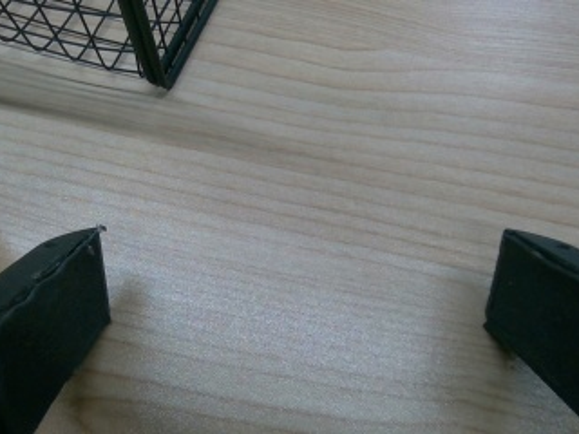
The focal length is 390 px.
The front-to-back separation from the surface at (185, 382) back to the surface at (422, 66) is 4.9 cm.
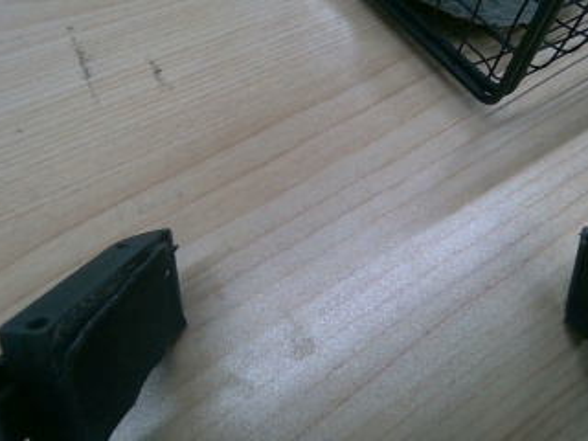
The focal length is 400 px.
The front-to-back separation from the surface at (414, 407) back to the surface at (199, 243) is 2.2 cm.
